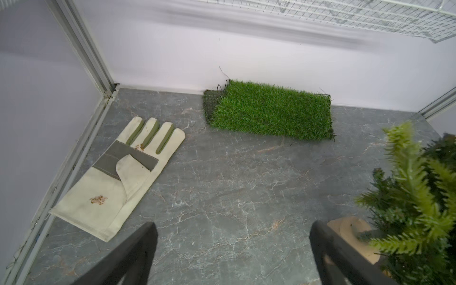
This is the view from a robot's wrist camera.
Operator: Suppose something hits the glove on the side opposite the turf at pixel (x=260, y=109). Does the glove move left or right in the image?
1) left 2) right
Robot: 2
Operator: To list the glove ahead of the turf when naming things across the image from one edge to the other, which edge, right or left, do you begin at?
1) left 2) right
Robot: 1
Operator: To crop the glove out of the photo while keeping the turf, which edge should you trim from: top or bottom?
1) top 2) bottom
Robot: 2
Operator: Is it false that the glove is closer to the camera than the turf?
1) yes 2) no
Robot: 2
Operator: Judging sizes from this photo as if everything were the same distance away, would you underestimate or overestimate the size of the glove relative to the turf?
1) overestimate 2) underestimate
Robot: 1
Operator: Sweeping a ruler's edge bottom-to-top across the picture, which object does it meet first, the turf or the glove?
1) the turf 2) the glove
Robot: 2
